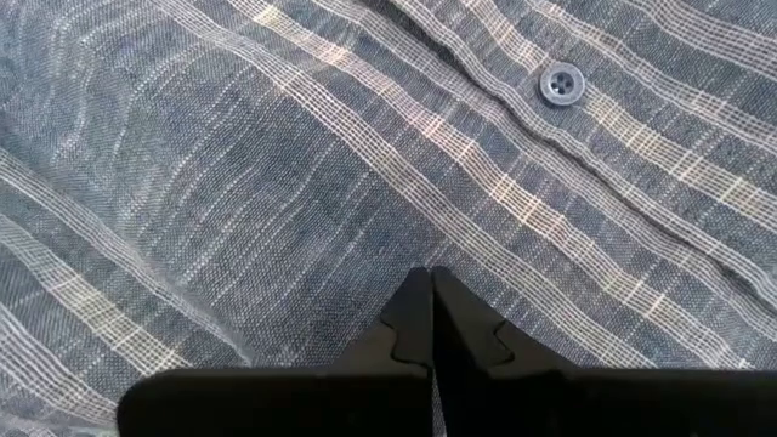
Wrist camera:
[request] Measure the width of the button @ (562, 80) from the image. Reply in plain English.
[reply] I'd put it at 15 mm.
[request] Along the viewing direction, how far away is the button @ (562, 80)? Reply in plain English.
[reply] 127 mm from the camera.
